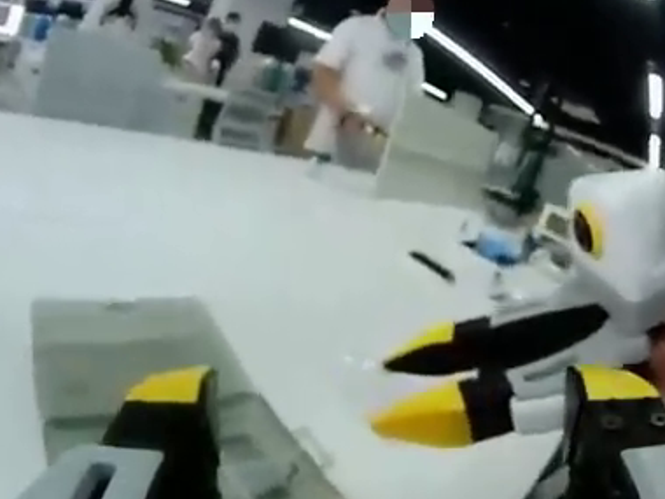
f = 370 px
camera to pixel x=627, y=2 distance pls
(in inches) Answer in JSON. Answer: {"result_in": 73.7}
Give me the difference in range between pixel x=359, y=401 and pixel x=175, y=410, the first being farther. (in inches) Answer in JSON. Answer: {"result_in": 10.3}
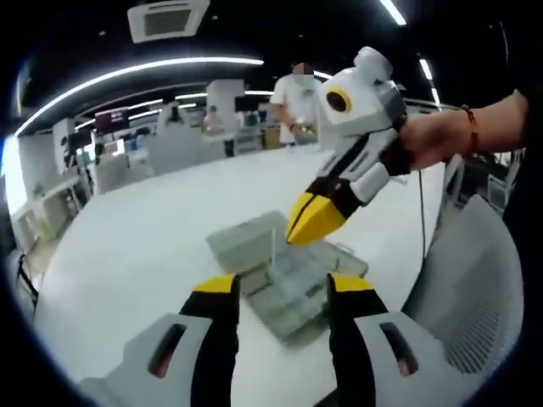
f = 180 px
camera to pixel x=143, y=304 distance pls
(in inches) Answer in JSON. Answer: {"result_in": 7.8}
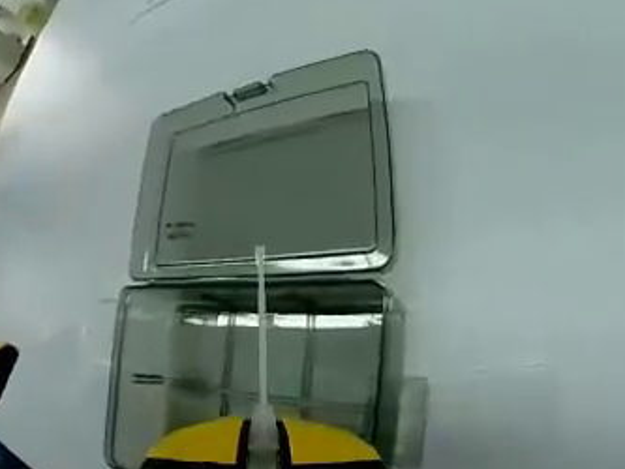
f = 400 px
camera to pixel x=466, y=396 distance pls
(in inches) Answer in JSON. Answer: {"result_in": 6.6}
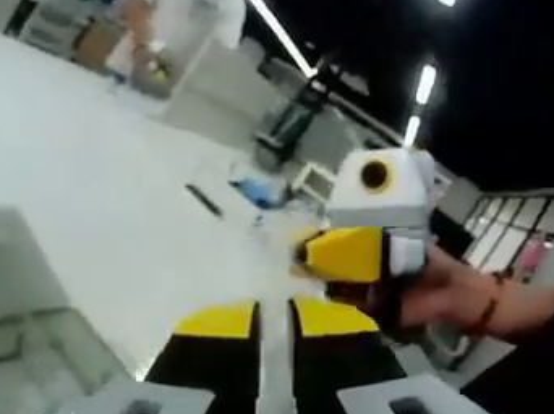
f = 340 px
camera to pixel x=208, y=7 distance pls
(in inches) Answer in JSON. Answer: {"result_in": 54.6}
